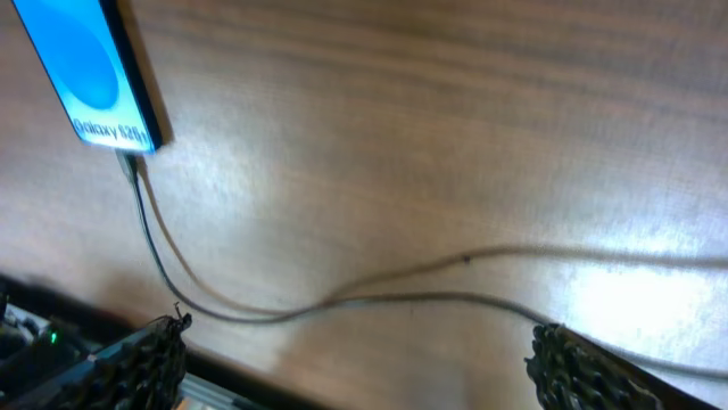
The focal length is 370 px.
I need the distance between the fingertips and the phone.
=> roughly 9.4 inches
